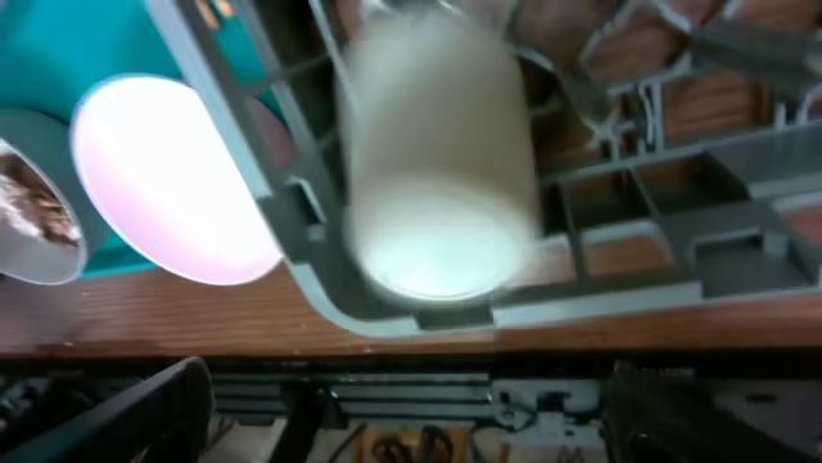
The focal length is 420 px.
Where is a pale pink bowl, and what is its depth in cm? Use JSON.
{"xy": [161, 179], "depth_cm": 25.3}
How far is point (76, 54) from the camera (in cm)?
23.9
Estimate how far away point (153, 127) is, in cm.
23.3
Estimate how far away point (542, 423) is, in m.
0.292
